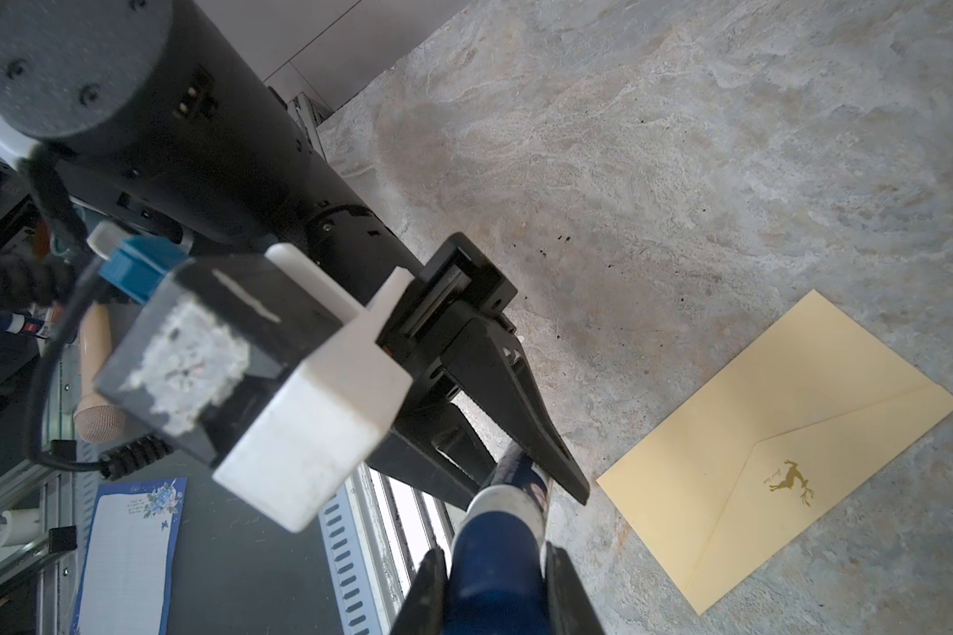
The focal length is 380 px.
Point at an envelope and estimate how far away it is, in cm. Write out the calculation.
Pixel: (818, 405)
Opposite edges: (644, 543), (887, 347)
Size in pixels = sqrt((887 - 644)^2 + (543 - 347)^2) = 312 px
Real size: about 22.1 cm
Depth = focal length * real size / size in pixels = 380 * 22.1 / 312 = 26.9 cm
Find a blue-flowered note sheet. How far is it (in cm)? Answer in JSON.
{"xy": [118, 623], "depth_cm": 45.7}
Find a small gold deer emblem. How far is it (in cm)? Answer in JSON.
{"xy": [795, 472], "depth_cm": 27.9}
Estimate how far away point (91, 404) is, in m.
0.50
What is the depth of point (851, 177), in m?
0.31
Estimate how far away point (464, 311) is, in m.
0.15
